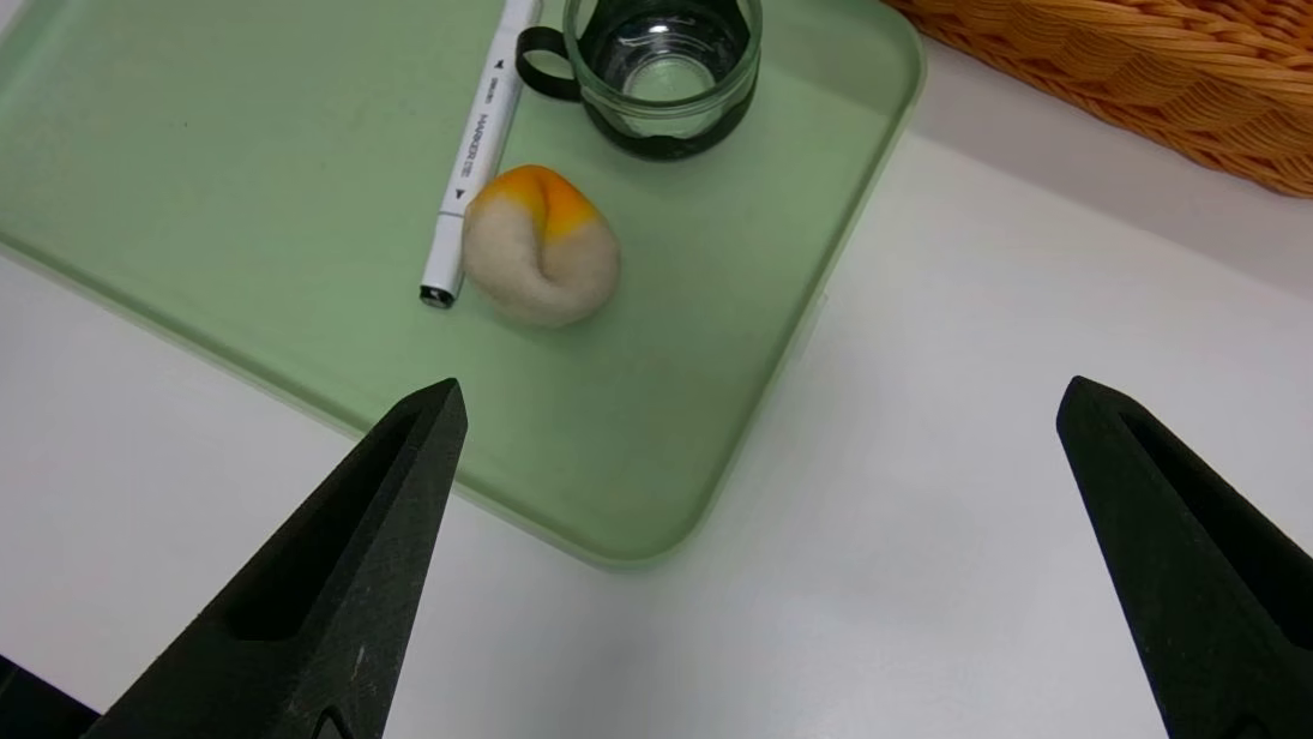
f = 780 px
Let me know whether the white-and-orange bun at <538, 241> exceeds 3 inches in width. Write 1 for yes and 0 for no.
0
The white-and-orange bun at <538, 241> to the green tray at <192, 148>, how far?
7.3 inches.
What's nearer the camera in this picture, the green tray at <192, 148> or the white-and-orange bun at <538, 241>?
The white-and-orange bun.
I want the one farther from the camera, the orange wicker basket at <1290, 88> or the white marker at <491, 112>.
The white marker.
